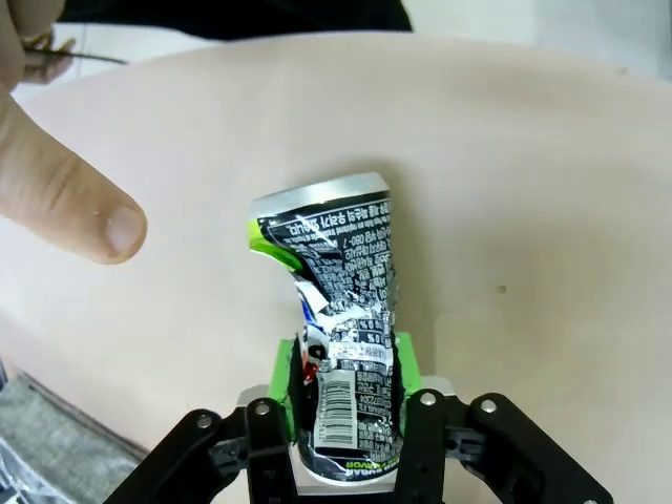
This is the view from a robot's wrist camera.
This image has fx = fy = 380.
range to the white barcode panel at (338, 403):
12.3 centimeters
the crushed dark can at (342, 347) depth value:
12.4 centimeters
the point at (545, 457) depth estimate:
7.5 centimeters
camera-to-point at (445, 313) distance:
15.0 centimeters
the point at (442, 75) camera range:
12.6 centimeters
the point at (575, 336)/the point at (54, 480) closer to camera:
The point at (575, 336)
